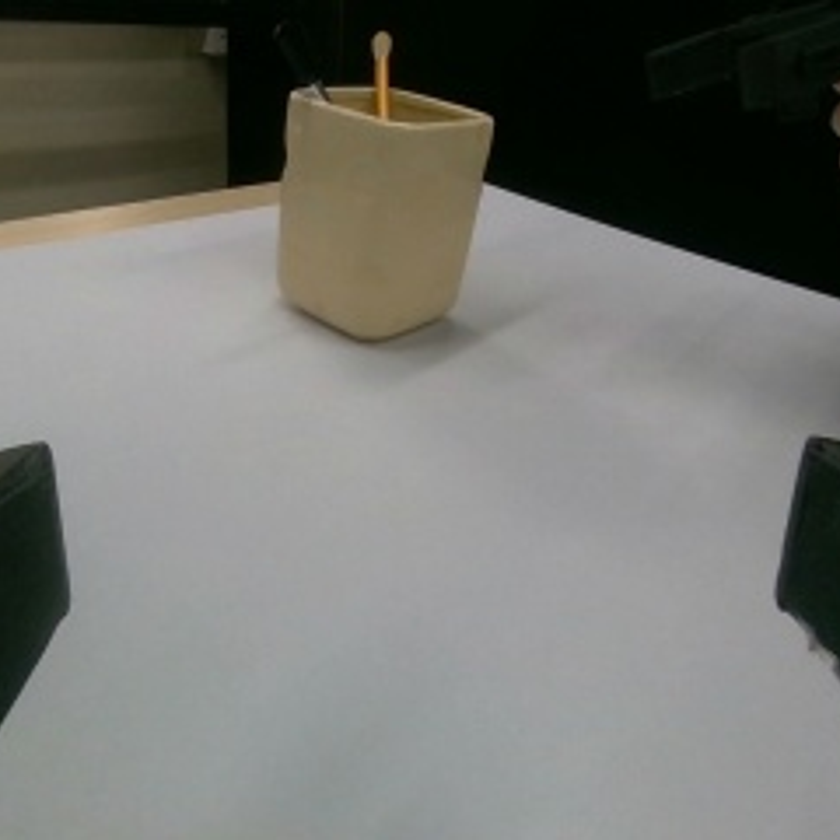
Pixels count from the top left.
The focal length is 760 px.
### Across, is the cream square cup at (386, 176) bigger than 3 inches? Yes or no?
Yes.

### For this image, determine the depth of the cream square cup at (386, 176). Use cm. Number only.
35

